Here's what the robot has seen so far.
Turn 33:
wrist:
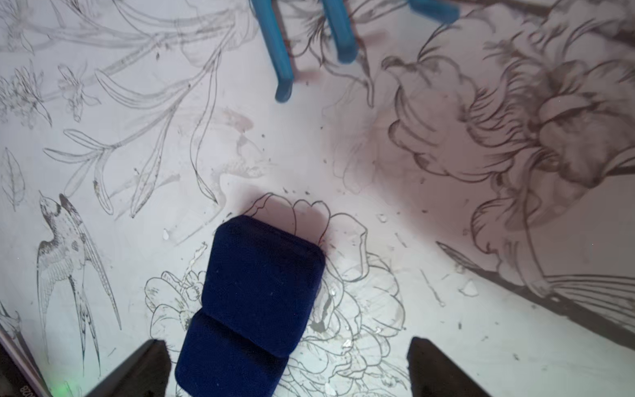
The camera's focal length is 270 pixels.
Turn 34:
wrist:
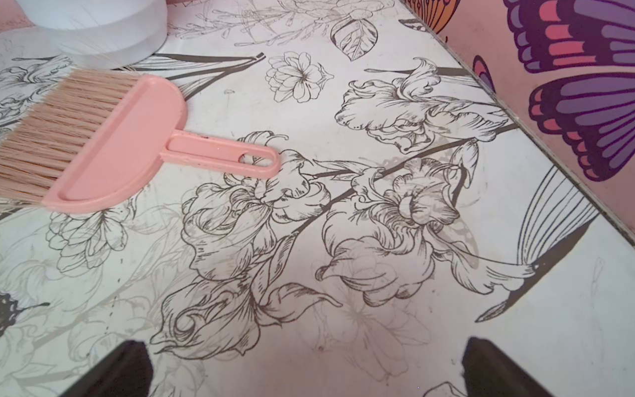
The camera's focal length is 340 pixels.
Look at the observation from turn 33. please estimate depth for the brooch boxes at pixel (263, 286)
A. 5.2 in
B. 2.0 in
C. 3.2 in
A
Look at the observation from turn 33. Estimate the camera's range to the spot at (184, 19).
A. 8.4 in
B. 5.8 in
B
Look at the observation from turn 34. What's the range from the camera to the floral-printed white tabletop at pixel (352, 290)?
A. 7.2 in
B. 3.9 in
A
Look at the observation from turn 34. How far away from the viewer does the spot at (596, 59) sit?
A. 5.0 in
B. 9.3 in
B
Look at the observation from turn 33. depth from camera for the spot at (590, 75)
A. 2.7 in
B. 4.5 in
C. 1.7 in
B
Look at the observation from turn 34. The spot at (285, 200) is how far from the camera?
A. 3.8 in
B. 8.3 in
B
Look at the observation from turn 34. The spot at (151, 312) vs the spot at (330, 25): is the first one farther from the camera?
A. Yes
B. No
B
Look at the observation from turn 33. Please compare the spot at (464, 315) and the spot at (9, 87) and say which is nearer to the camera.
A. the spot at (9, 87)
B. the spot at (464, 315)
B
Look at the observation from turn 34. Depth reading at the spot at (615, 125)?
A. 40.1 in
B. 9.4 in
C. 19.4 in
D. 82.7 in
B
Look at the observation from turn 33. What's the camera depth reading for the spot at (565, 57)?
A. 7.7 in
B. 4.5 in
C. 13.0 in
B
